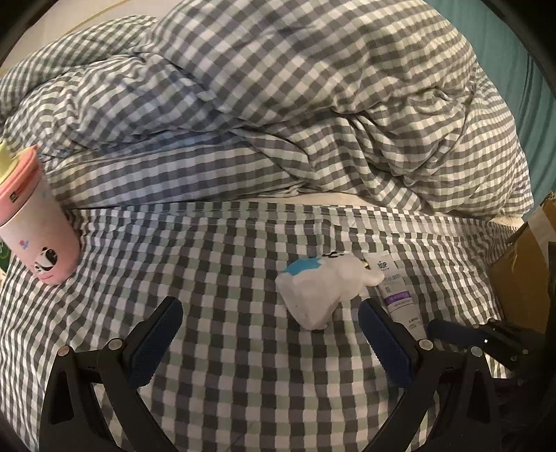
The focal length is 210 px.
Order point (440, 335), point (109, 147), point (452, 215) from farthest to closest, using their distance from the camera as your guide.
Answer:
point (452, 215) → point (109, 147) → point (440, 335)

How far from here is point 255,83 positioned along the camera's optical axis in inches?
5.46

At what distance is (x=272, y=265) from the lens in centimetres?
17.7

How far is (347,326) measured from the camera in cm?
14.5

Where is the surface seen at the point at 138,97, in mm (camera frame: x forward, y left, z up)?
(127, 111, 119)

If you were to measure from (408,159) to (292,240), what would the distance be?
0.167 meters

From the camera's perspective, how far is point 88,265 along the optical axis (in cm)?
16.6

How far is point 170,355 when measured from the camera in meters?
0.122

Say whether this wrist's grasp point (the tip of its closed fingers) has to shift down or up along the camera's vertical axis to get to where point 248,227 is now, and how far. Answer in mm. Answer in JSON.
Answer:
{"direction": "up", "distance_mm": 44}

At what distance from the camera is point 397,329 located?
0.075 metres

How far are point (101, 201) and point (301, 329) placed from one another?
0.242 meters

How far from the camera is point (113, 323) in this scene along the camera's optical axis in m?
0.129

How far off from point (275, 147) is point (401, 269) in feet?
0.572

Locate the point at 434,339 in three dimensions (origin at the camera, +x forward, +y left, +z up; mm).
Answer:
(133, -147, -91)

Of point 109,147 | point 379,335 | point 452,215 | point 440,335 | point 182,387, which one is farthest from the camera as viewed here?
point 452,215

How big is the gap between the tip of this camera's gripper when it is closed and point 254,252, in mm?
60

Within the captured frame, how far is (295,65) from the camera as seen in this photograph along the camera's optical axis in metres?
0.135

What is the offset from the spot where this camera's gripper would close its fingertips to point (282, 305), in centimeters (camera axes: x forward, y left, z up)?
(2.5, -1.0, -1.5)

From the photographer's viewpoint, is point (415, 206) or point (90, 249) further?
point (415, 206)

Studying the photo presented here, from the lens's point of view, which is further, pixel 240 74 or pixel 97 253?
pixel 97 253

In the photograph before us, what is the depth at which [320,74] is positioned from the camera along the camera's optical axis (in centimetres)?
14.4

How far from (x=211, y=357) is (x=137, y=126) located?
203mm

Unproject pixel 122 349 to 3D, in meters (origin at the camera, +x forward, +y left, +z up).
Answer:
(0.061, 0.057, -0.043)

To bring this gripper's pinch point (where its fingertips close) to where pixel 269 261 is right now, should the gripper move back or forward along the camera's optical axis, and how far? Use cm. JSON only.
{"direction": "forward", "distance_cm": 4.9}

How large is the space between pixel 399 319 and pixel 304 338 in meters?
0.079

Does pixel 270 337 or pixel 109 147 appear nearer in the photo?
pixel 270 337

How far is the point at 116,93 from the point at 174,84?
0.192 ft
